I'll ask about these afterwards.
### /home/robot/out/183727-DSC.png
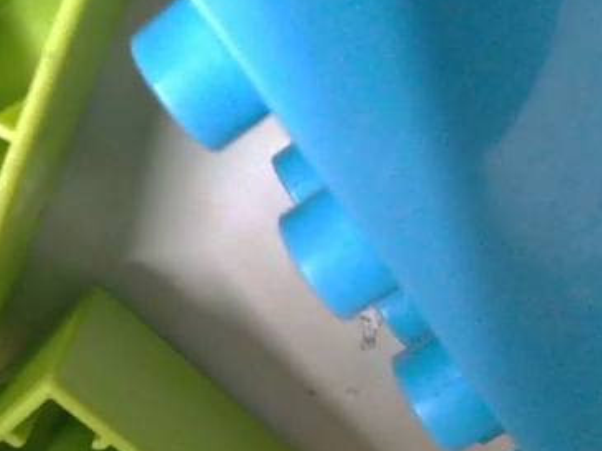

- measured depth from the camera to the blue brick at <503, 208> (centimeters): 4
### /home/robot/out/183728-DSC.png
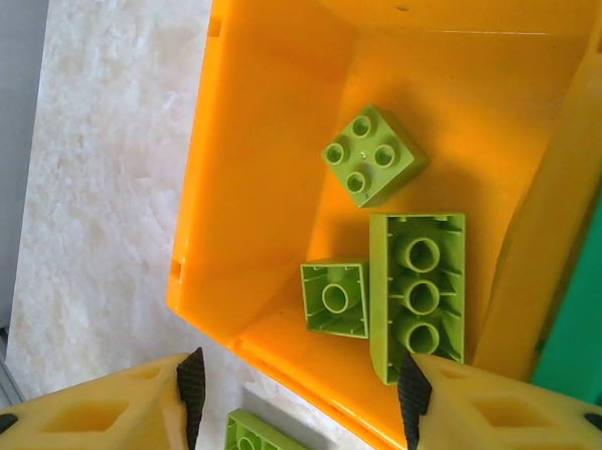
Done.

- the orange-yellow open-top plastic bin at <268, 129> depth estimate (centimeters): 16
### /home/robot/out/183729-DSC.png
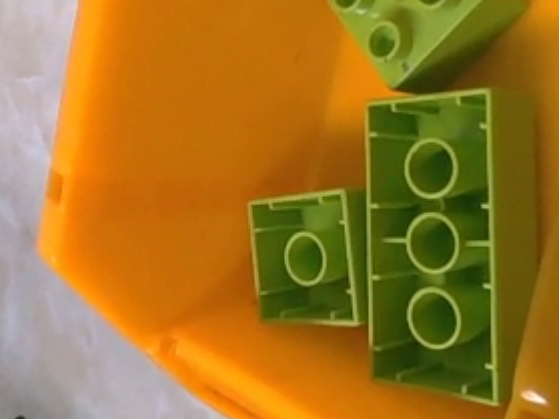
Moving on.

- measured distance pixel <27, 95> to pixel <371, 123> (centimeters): 20
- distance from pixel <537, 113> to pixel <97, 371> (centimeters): 19
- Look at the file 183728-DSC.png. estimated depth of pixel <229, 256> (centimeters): 16
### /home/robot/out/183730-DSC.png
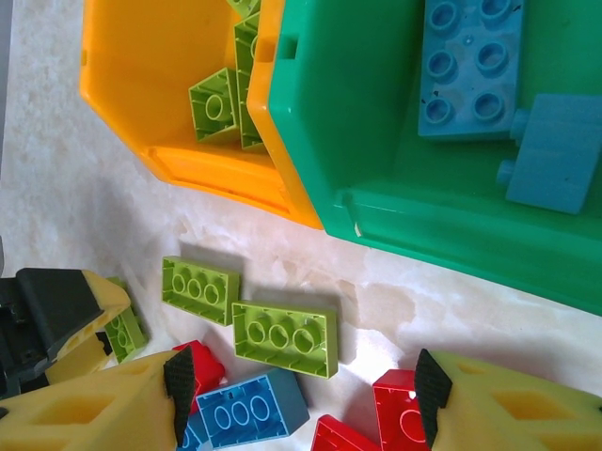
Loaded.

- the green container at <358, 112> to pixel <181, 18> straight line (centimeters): 13
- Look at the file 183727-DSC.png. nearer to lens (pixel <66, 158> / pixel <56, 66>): pixel <56, 66>
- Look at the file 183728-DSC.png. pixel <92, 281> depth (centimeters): 36
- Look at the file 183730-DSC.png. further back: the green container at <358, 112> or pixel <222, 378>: pixel <222, 378>
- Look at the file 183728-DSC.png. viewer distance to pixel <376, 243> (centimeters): 15
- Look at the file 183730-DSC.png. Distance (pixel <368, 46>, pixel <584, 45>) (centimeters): 7
